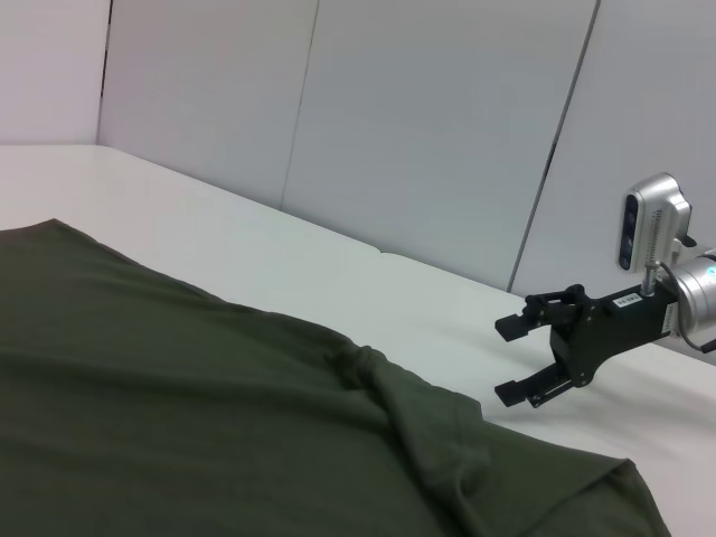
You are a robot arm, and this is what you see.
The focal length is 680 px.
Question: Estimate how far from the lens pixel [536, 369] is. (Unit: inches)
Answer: 26.3 inches.

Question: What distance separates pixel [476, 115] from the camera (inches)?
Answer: 34.3 inches.

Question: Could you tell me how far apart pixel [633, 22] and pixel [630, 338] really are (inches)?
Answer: 16.3 inches.

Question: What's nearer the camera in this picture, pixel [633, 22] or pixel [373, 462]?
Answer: Pixel [373, 462].

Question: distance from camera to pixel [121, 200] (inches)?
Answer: 35.7 inches.

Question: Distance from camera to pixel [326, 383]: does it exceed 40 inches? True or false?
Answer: False.

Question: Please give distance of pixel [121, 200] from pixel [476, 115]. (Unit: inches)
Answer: 18.7 inches.

